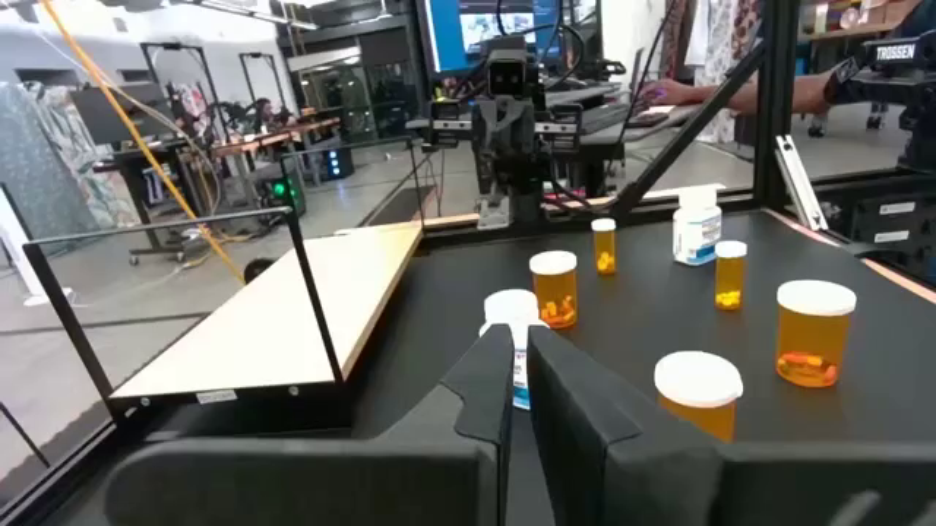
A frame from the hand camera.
Would cropping away the right half of the photo leave the white bottle at [696, 218] in it?
no
Taking image rows numbered from the top, is the row of the white bottle at [696, 218] minus the row of the white cap at [696, 379] negative or positive?
negative
If I tell someone to run a cable straight from the camera to one object, which needs more cable, the white cap at [696, 379] or the white bottle at [696, 218]?
the white bottle
If pixel rows were numbered from the bottom of the photo upward, which of the white bottle at [696, 218] or the white cap at [696, 379] would sit on a lower-numbered row?
the white cap
